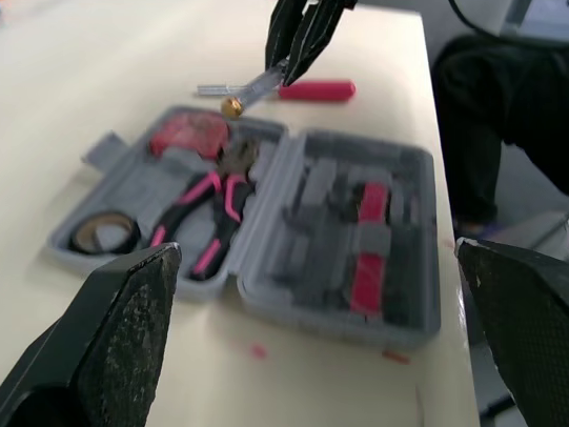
(1) How far into the scene is pixel [106, 303], counting from the camera? Report lengths in centimeters. Round it.
Solution: 7 centimeters
(2) Determine the distance from pixel [245, 292] to pixel [112, 144]. Report lengths in centimeters. Round it.
Solution: 18 centimeters
(3) Tell me if pixel [245, 292] is farther away than pixel [322, 244]. Answer yes or no.
Solution: no
(4) I'd like to know which is nearer the camera: pixel [271, 313] or pixel [112, 144].
Solution: pixel [271, 313]
(5) Depth of pixel [330, 183] from the viewer? Report lengths in centimeters. Round it.
Solution: 33 centimeters
(6) Depth of pixel [405, 180] from the viewer? Report lengths in centimeters. Round it.
Solution: 35 centimeters
(7) Pixel [106, 303] from pixel [322, 244], distance? Report lengths in centimeters. Round it.
Solution: 23 centimeters
(8) Straight-line distance, pixel [271, 313] to pixel [405, 180]? Report lengths in centimeters. Round it.
Solution: 18 centimeters
